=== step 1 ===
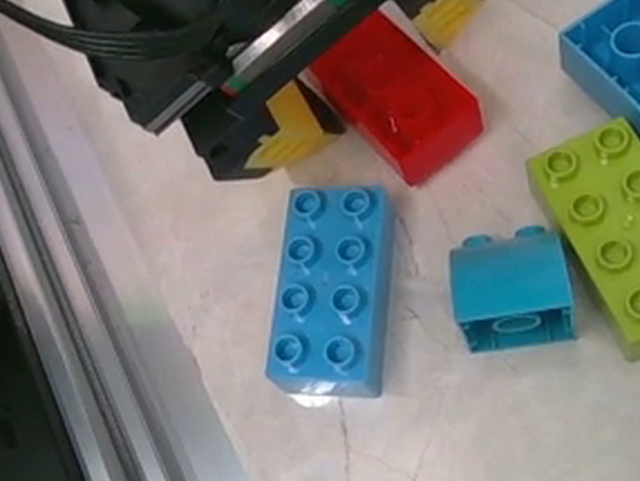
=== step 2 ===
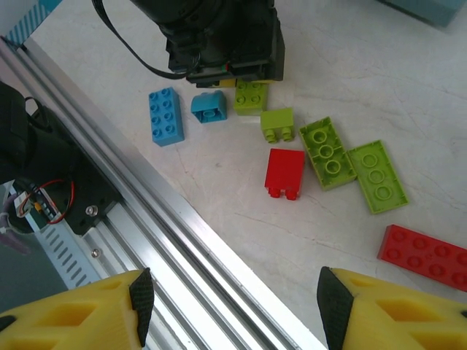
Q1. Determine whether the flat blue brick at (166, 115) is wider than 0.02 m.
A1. Yes

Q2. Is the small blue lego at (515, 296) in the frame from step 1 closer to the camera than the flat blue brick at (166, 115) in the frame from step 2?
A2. Yes

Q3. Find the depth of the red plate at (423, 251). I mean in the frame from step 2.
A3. 0.231 m

